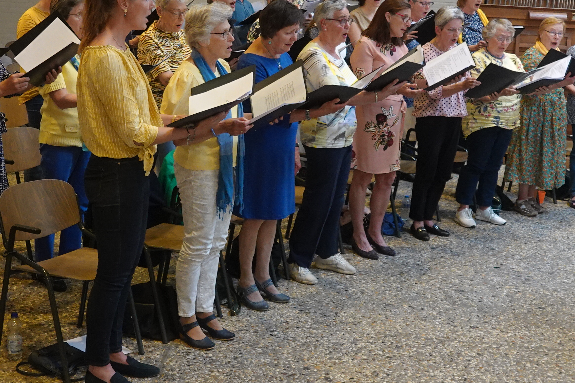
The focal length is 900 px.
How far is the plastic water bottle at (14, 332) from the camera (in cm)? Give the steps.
Edge pixels: (14, 311), (15, 359)
Physical size: about 21.9 cm
Size in the image = sqrt((15 - 14)^2 + (359 - 311)^2) = 48 px
Distance = focal length * physical size / size in the image = 900 * 21.9 / 48 = 410.6 cm
